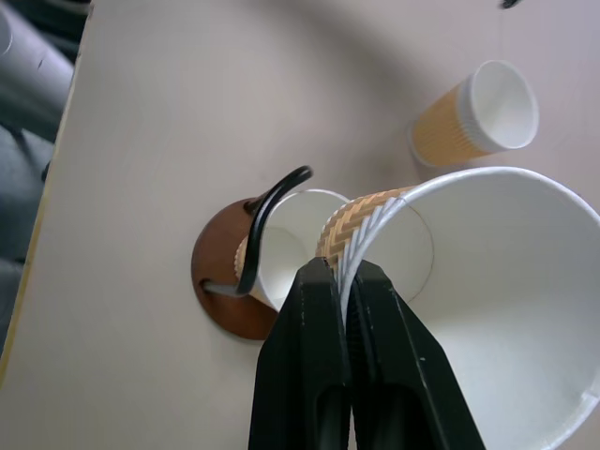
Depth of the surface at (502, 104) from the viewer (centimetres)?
roughly 31.1 centimetres
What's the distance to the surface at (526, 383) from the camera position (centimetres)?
roughly 9.8 centimetres
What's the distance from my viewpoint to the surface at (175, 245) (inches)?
roughly 10.5 inches
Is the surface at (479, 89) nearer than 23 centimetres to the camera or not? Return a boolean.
false
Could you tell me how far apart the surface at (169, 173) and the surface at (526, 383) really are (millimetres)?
roughly 246 millimetres
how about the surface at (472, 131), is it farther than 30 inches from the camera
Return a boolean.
false
